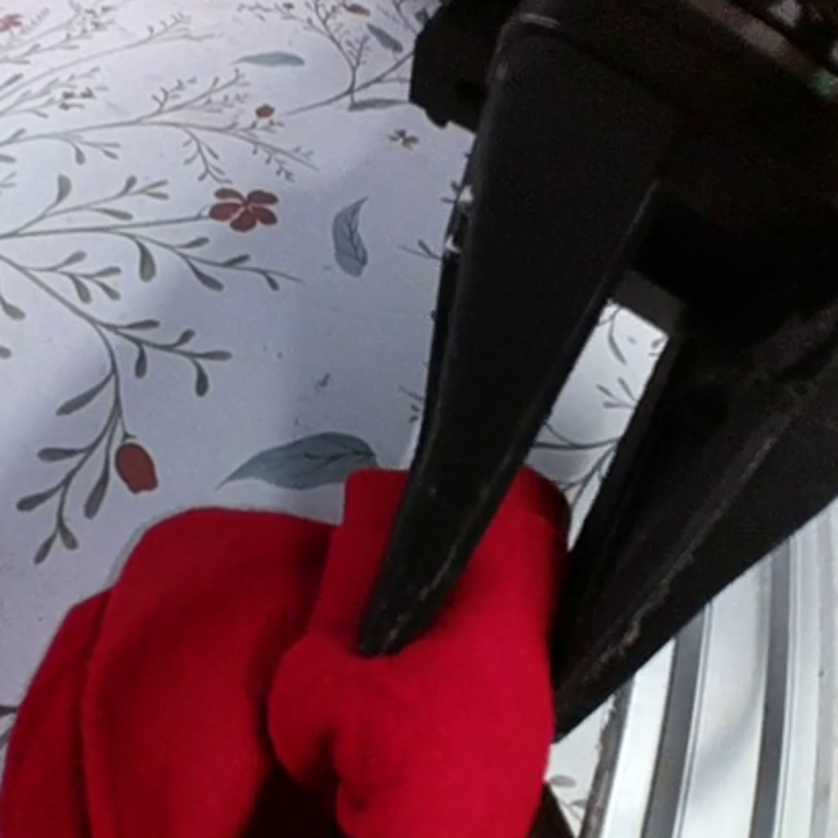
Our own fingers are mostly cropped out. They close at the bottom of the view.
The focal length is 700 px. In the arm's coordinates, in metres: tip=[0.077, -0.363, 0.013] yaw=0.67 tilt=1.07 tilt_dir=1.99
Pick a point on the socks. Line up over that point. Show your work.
Socks: pixel (144, 732)
Going straight down, the gripper lands at: (447, 811)
Error right in the picture ~ -0.044 m
Error up in the picture ~ 0.007 m
Picture right, in the arm's axes = (cos(yaw), sin(yaw)) = (cos(0.67), sin(0.67)) = (0.784, 0.621)
Picture up, in the arm's axes = (-sin(yaw), cos(yaw)) = (-0.621, 0.784)
Move = error right * picture right + error up * picture up = -0.044 * (0.784, 0.621) + 0.007 * (-0.621, 0.784) = (-0.039, -0.022) m
Target = tip + move = (0.077, -0.363) + (-0.039, -0.022) = (0.038, -0.385) m
Length of the move = sqrt((-0.039)**2 + (-0.022)**2) = 0.045 m
Lined up already (within 0.02 m)? 0.045 >= 0.02, so no
